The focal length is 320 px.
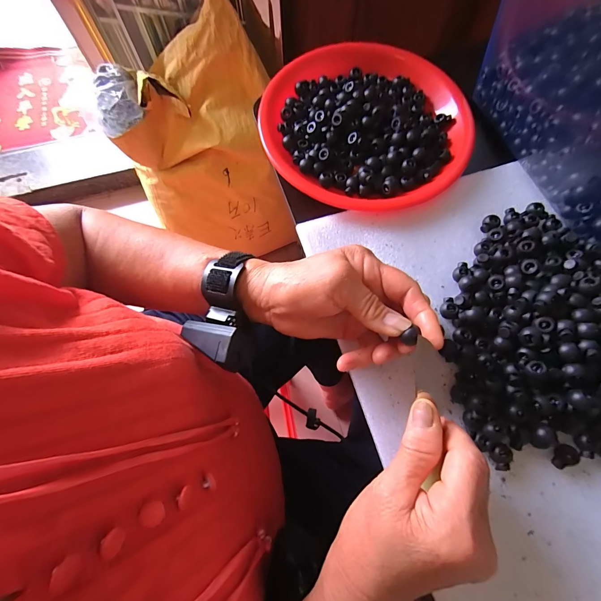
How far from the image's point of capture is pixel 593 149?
0.28 metres

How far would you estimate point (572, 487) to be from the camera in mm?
247

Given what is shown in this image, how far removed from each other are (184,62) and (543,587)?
948 mm

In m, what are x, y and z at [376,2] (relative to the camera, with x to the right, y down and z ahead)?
(0.180, -0.704, 0.749)

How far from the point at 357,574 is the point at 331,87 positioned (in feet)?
1.50

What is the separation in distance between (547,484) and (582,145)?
293 millimetres

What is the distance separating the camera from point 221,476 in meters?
0.23

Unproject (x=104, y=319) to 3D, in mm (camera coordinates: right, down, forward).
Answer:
(-132, 12, 212)

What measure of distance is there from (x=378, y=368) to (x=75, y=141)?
146.6 cm

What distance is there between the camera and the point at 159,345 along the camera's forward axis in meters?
0.22

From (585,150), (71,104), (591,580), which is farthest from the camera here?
(71,104)

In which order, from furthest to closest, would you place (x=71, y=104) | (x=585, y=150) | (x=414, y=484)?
(x=71, y=104) > (x=585, y=150) > (x=414, y=484)

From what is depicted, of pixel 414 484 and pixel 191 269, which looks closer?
pixel 414 484

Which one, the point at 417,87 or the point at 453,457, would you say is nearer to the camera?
the point at 453,457

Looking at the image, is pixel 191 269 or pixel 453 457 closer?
pixel 453 457

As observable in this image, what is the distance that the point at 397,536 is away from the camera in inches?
6.93

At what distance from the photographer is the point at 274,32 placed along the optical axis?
2.217 ft

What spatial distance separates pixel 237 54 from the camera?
64.2 cm

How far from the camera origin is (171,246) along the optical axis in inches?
11.40

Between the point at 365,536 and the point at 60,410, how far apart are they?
7.17 inches

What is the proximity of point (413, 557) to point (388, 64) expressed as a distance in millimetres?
468

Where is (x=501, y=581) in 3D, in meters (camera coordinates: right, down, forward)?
(0.144, 0.202, 0.228)

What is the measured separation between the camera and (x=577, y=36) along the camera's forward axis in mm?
318
